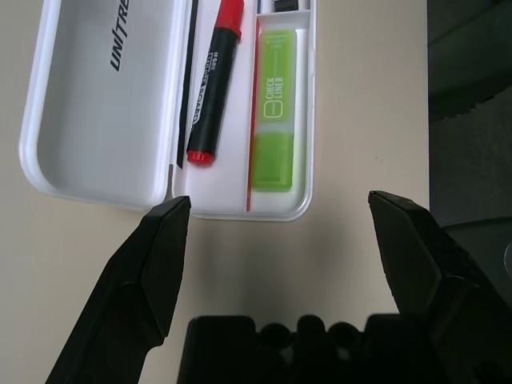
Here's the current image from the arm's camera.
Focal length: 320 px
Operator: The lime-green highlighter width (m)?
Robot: about 0.024 m
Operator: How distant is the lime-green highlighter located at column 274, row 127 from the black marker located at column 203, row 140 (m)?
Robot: about 0.044 m
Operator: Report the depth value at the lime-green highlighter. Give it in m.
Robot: about 0.192 m
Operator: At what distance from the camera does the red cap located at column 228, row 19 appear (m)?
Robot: about 0.209 m
